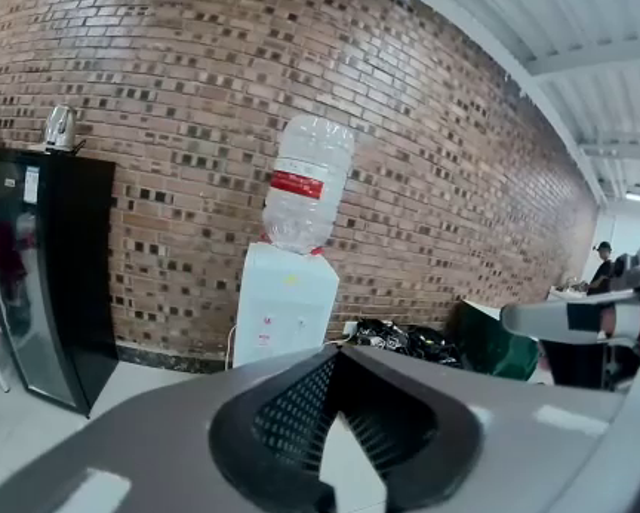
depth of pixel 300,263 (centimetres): 70.9
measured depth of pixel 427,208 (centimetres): 119.9
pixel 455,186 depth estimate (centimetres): 120.4
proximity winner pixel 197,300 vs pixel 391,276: pixel 197,300
